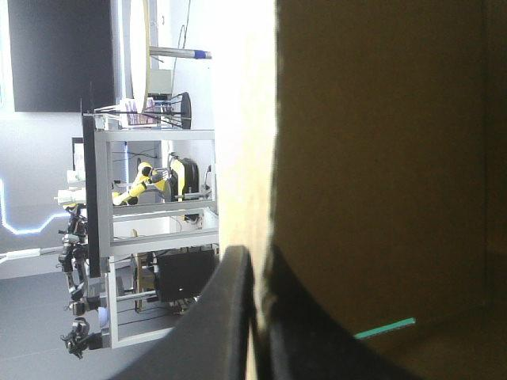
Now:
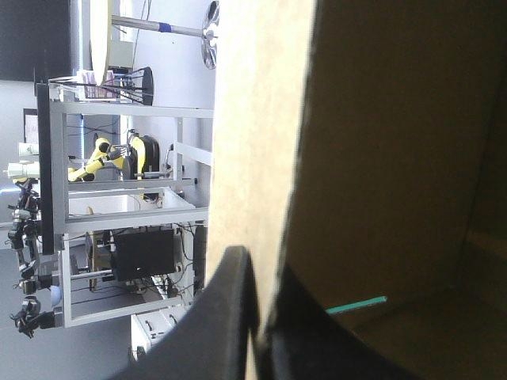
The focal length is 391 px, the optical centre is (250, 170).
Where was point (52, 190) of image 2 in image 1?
[98, 214]
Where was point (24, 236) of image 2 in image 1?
[74, 259]
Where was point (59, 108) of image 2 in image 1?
[102, 136]
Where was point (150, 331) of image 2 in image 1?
hidden
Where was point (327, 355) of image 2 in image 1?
on the gripper
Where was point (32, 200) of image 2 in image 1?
[80, 225]
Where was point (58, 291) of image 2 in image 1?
[105, 313]
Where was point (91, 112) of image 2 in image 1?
[132, 138]
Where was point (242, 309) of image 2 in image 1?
on the gripper
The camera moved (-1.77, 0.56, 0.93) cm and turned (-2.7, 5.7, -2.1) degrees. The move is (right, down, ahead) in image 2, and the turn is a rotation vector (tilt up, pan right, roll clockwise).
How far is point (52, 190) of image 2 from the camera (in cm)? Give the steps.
Match in image 1: (98, 214)
Lens distortion: small
Corrected for the turn = (98, 214) rotated by (2.7, -5.7, 2.1) degrees = (51, 190)
Parallax in x = 51 - 52 = -1 px, too small to triangulate
Depth by eye ~ 227.2 cm
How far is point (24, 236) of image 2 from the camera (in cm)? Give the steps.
Match in image 1: (74, 259)
Lens distortion: small
Corrected for the turn = (74, 259) rotated by (2.7, -5.7, 2.1) degrees = (24, 236)
Parallax in x = 24 - 24 = 0 px, too small to triangulate
Depth by eye ~ 341.0 cm
